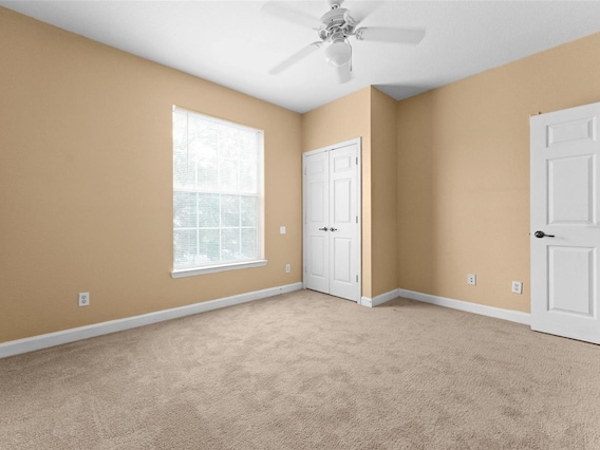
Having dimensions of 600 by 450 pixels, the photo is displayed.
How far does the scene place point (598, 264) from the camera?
2.67 m

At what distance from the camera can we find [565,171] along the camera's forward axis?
2828 mm

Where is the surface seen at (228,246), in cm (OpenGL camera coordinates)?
(-96, -29, -386)

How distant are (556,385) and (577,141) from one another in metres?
2.14

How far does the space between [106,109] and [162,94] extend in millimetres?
623

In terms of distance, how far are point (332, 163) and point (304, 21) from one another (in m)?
2.41

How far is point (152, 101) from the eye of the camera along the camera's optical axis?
3.08 metres

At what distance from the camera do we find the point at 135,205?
2.97 m

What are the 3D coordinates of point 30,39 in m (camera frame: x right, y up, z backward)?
(-2.29, 1.57, -2.36)

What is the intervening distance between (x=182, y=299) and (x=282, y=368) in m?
1.68

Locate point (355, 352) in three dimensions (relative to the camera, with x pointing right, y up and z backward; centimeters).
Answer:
(46, -107, -247)

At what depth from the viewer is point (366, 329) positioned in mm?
3007

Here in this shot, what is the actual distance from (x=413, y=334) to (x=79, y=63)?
13.3 ft

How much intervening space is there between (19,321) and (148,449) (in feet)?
6.09

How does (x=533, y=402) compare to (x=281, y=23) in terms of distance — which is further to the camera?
(x=281, y=23)

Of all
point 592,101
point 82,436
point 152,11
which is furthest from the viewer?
point 592,101

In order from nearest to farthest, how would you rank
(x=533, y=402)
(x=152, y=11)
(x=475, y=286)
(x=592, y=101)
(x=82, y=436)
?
1. (x=82, y=436)
2. (x=533, y=402)
3. (x=152, y=11)
4. (x=592, y=101)
5. (x=475, y=286)

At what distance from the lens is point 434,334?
9.45 ft

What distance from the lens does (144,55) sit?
117 inches

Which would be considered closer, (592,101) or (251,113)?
(592,101)

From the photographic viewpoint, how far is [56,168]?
248 centimetres

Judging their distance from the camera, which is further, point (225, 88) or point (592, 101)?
point (225, 88)

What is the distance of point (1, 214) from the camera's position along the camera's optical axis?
2216 millimetres
